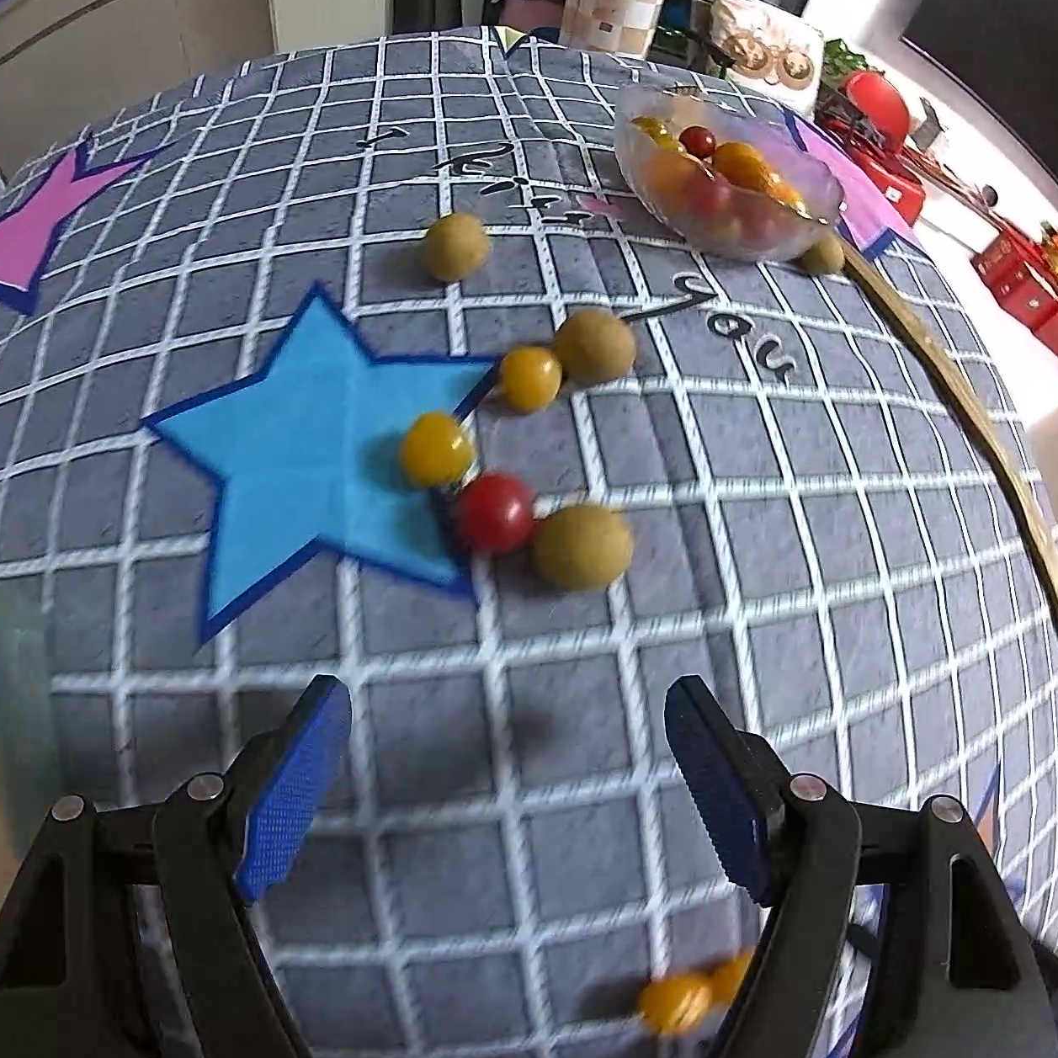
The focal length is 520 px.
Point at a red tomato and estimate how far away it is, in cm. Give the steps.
Pixel: (496, 513)
Opposite edges: (452, 513), (534, 513)
Apparent size = 534 - 452 = 82 px
Actual size ≈ 2.2 cm
Depth = focal length * actual size / apparent size = 520 * 2.2 / 82 = 14.0 cm
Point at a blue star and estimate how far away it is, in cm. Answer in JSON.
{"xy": [326, 459], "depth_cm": 15.6}
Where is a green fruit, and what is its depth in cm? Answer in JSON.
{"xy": [824, 254], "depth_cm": 20.4}
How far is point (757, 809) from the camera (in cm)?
6.6
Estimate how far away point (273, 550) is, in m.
0.145
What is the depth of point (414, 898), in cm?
11.9
